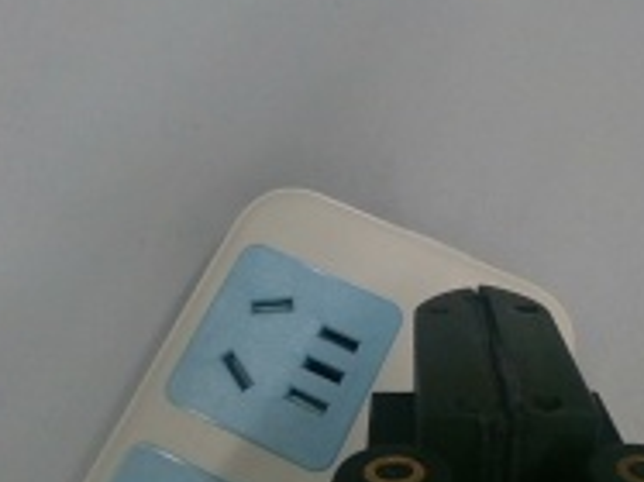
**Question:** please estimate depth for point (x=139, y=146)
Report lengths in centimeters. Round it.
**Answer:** 19

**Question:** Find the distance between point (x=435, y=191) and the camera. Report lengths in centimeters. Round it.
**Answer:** 18

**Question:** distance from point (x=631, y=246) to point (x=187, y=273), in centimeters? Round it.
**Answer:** 10

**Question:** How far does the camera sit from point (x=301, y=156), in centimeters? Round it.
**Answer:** 19

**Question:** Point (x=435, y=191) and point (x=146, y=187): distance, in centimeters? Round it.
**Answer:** 7

